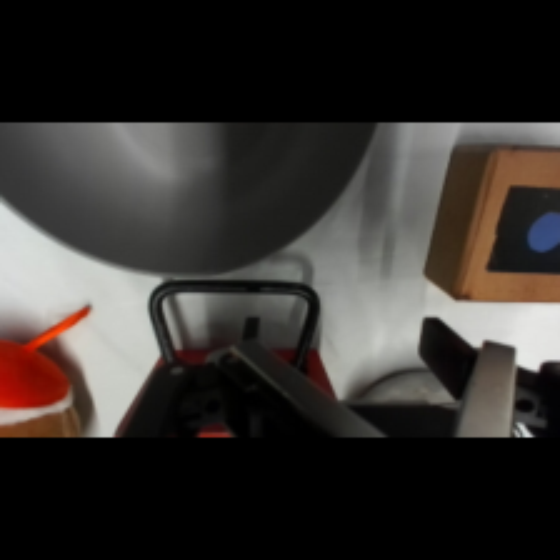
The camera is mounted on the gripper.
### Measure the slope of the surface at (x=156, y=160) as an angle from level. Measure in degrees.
8 deg

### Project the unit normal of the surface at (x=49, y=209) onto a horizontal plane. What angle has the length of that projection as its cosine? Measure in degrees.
23 deg

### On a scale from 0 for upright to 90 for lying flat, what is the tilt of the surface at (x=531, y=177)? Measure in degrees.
89 deg

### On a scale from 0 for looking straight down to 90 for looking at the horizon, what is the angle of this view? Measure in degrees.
20 deg

